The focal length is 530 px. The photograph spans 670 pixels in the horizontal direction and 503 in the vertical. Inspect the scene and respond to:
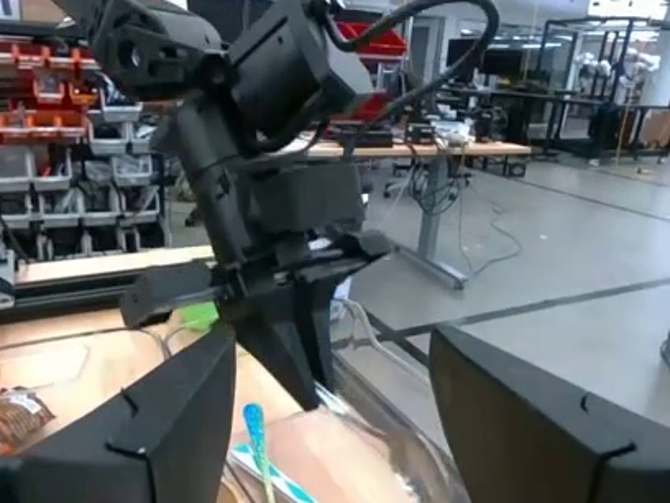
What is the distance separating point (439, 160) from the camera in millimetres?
2903

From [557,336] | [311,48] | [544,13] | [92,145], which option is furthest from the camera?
[544,13]

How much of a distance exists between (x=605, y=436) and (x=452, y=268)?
10.125ft

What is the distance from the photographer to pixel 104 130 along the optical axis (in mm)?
2016

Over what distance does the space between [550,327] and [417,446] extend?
7.733ft

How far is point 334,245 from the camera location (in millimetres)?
354

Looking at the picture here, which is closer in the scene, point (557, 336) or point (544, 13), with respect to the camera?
point (557, 336)

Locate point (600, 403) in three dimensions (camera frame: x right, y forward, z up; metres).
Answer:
(0.035, 0.074, -0.020)

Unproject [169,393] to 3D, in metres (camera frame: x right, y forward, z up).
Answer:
(-0.023, 0.071, -0.020)

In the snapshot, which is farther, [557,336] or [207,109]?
[557,336]

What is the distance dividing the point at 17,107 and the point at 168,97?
6.532ft

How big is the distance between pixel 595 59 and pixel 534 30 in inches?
26.94

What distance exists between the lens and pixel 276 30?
0.31 meters

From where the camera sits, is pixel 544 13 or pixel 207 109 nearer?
pixel 207 109

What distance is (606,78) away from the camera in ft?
18.37

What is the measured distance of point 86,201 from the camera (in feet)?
6.83

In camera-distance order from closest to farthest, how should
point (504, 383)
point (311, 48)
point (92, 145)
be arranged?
point (504, 383), point (311, 48), point (92, 145)

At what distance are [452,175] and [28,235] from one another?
7.020 ft

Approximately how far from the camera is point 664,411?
2.01 m

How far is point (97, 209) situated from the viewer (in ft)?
6.96

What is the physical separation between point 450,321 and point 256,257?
2.33 metres

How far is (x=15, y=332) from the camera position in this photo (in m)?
0.55

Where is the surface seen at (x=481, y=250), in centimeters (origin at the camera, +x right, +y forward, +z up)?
(94.0, 355.4, 0.5)
